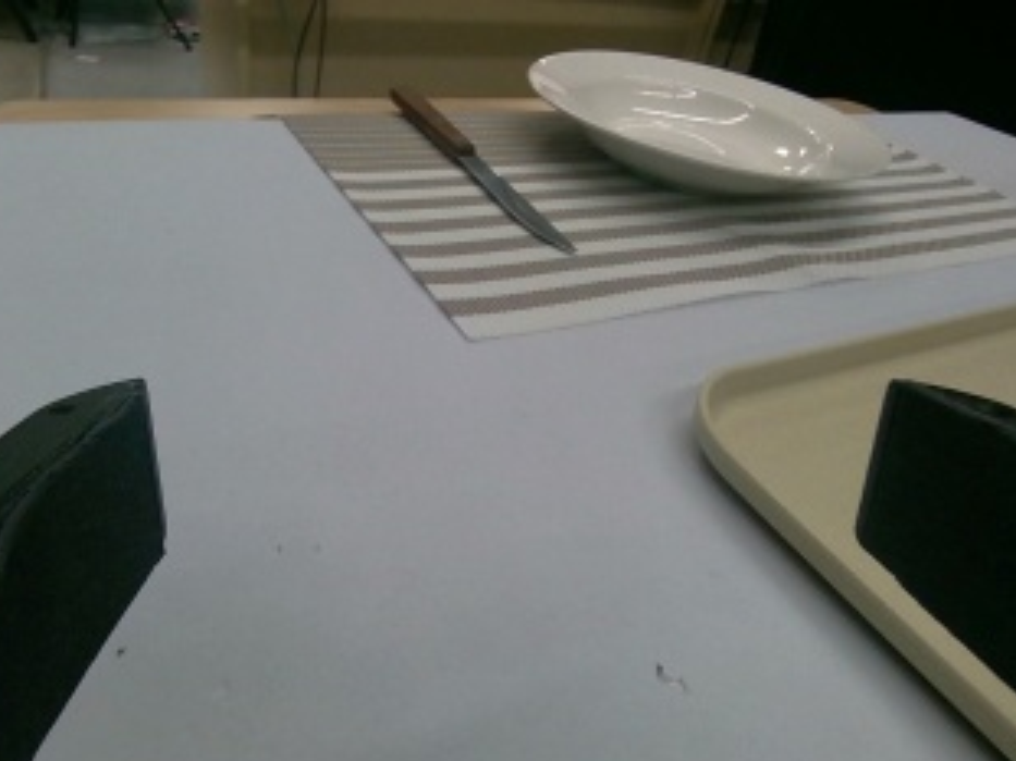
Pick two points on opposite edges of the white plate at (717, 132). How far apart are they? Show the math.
True size ≈ 19.2 cm
Opposite edges: (532, 86), (878, 172)
Size in the image = √((878 − 532)² + (172 − 86)²) = 357 px
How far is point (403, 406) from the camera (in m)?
0.22
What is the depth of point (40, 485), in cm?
6.5
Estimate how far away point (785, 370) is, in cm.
24.9
